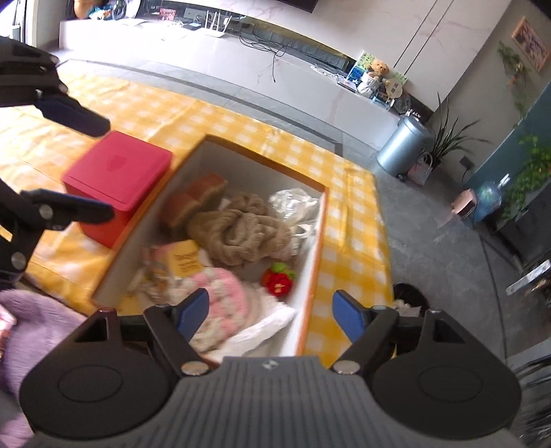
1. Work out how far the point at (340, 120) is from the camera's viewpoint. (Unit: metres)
It's roughly 1.681 m from the lens.
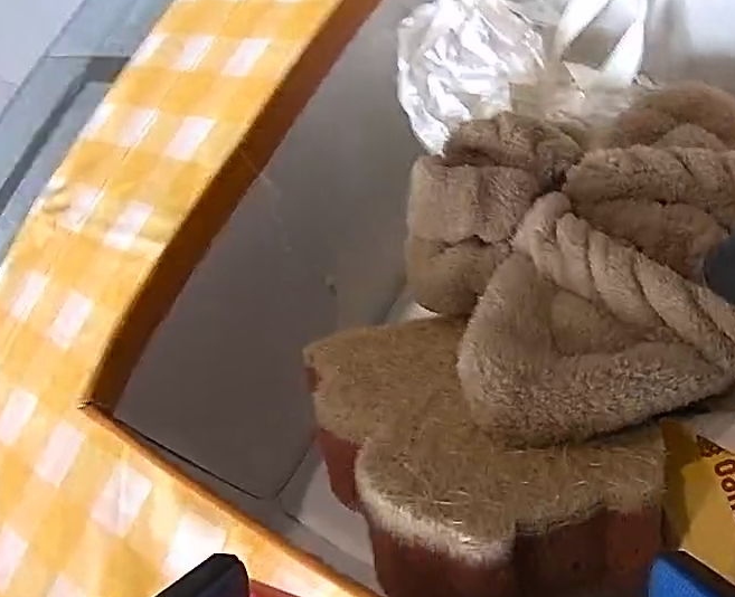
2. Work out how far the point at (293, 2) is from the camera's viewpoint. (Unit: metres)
It's roughly 0.460 m from the lens.
